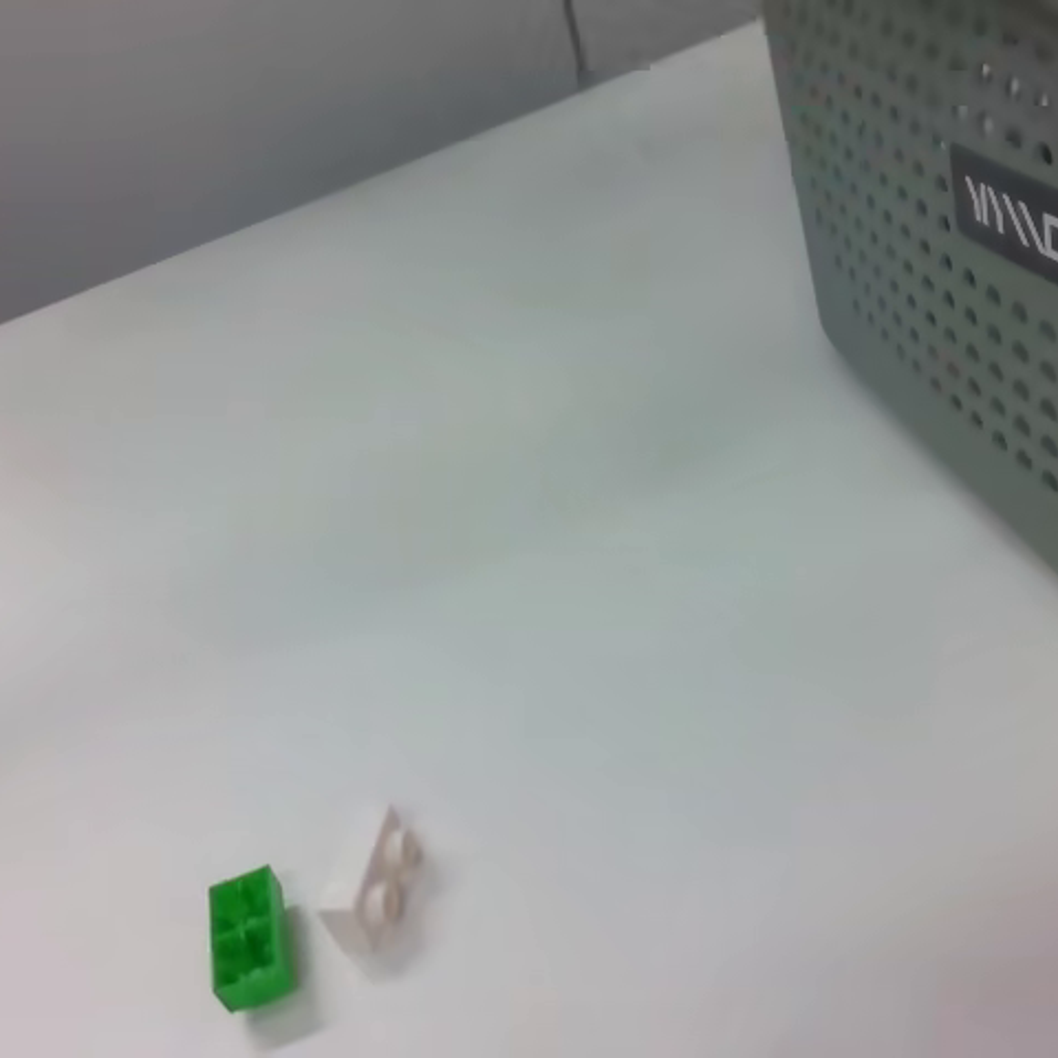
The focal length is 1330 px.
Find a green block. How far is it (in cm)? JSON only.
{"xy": [252, 946], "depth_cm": 31.6}
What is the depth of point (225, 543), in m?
0.471
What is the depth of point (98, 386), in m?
0.596
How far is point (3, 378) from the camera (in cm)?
63.1
